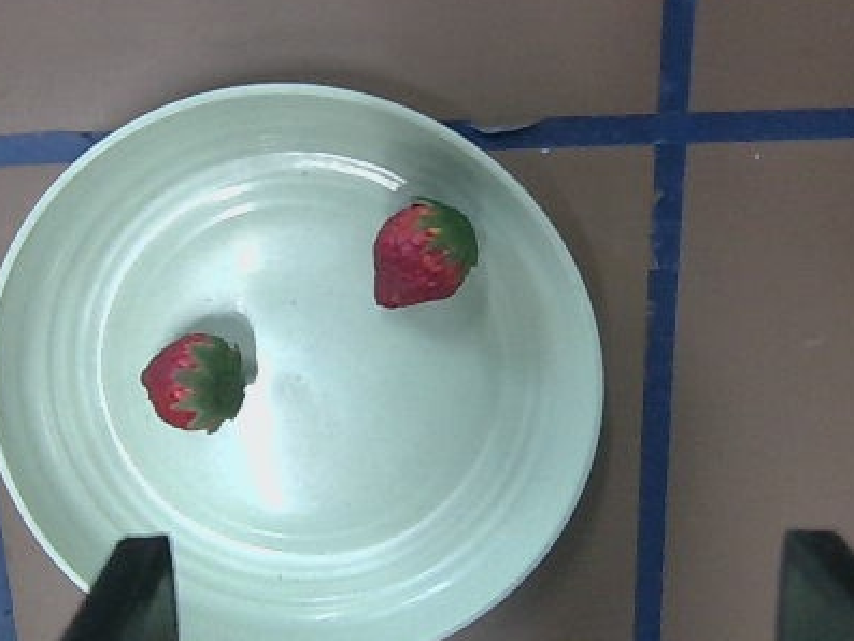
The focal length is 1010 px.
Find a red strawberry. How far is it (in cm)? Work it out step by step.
Location: (424, 244)
Edges: (425, 198), (425, 302)
Size in pixels = 302 - 198 = 104 px
Real size: about 3.2 cm
Depth = focal length * real size / size in pixels = 1010 * 3.2 / 104 = 31.1 cm
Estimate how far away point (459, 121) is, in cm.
32.1
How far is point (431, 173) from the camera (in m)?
0.312
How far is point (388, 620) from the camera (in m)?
0.350
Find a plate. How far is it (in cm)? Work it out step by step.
Location: (396, 474)
Edges: (28, 215), (559, 535)
Size in pixels = sqrt((559 - 28)^2 + (535 - 215)^2) = 620 px
Real size: about 19.5 cm
Depth = focal length * real size / size in pixels = 1010 * 19.5 / 620 = 31.8 cm
